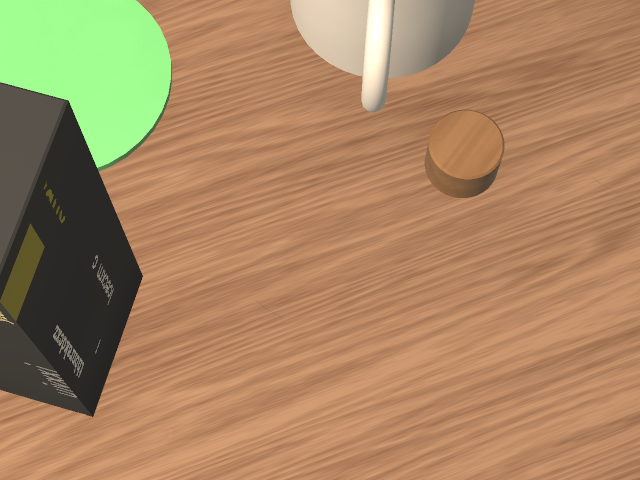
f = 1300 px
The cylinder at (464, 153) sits 53.3cm from the camera.
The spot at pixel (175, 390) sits 52.3cm from the camera.
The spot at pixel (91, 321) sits 47.5cm from the camera.
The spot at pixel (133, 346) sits 52.9cm from the camera.
